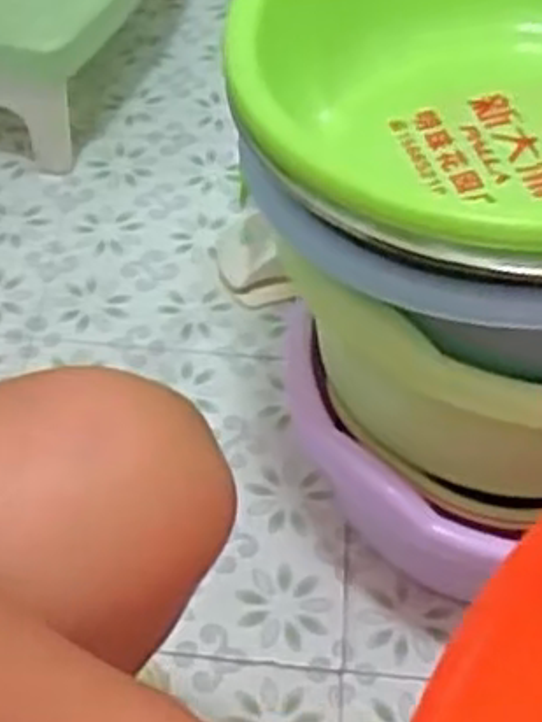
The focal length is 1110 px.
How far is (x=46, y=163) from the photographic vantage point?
1.219 meters

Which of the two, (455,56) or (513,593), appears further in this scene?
(455,56)

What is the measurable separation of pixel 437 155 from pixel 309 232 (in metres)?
0.167

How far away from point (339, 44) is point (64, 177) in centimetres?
49.4

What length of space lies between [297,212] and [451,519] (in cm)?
26.3

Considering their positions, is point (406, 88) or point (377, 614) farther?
point (377, 614)

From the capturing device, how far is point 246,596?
88.5cm

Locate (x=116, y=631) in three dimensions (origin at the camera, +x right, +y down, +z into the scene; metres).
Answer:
(-0.057, 0.101, 0.406)

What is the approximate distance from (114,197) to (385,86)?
0.453m

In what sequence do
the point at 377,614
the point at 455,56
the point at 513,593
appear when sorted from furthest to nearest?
the point at 377,614 → the point at 455,56 → the point at 513,593

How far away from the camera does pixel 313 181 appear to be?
59.5 cm

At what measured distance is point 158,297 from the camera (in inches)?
42.74

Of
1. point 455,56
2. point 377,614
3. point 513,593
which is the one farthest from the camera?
point 377,614

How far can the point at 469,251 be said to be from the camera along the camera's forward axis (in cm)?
55.6

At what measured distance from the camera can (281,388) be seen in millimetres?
1041

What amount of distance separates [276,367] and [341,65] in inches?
13.49

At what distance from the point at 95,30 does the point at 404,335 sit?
2.002ft

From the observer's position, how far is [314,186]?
594mm

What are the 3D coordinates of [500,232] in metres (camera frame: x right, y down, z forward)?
(0.112, -0.063, 0.557)

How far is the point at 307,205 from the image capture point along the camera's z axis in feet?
1.960

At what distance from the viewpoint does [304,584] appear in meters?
0.895

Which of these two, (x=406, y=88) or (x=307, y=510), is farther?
(x=307, y=510)

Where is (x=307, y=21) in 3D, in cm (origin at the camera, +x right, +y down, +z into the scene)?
(2.4, -22.7, 74.8)
